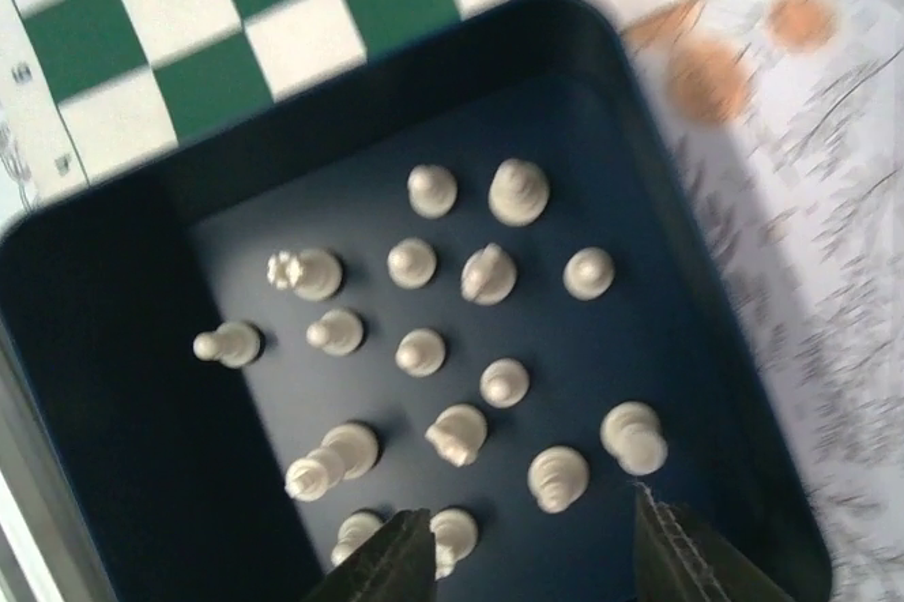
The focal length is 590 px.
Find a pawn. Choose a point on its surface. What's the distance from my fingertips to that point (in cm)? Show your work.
Where the fingertips would meet: pixel (548, 540), depth: about 9.5 cm
Pawn: pixel (226, 346), depth: about 19.7 cm
Forward = object depth - fingertip depth = 19.7 - 9.5 = 10.2 cm
Right of the fingertips: about -10.7 cm
Down from the fingertips: about -2.9 cm
Total distance = sqrt(forward^2 + right^2 + down^2) = sqrt(10.2^2 + (-10.7)^2 + (-2.9)^2) = 15.1 cm
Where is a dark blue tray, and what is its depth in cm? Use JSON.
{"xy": [127, 268], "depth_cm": 20.6}
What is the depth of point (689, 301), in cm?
20.1
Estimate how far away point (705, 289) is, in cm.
17.6
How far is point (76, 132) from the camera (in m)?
0.211
